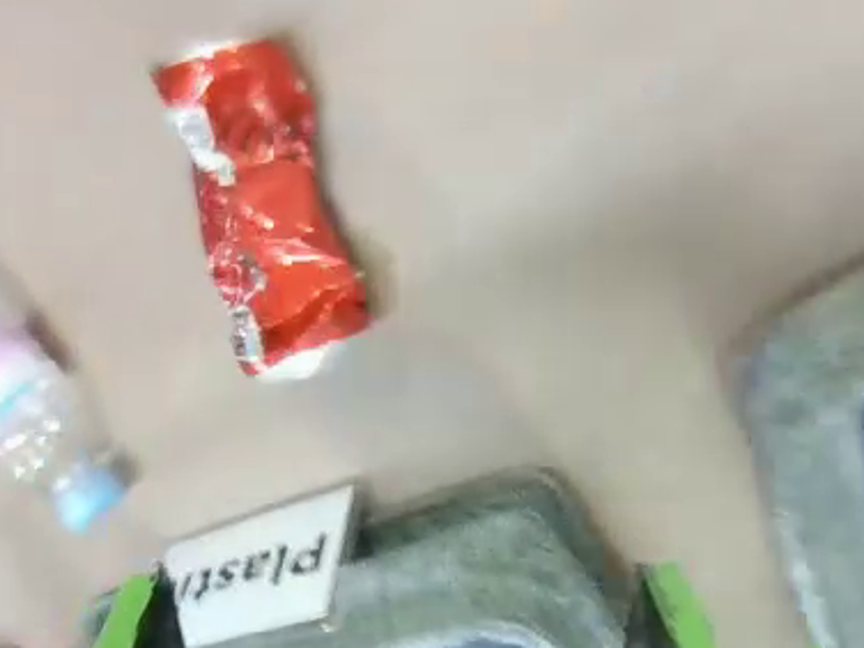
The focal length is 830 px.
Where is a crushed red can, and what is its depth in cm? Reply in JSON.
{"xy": [237, 97], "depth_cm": 28.2}
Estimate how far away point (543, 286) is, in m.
0.314
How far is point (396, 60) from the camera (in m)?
0.302
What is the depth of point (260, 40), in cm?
28.2
